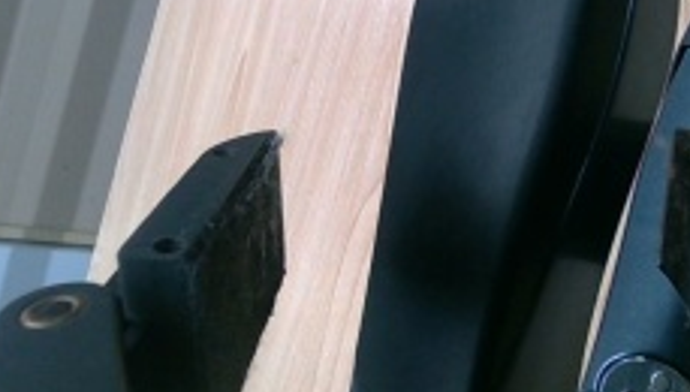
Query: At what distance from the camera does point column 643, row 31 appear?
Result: 7.8 cm
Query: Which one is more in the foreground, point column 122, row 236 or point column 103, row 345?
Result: point column 103, row 345
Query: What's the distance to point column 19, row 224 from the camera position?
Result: 143.6 cm
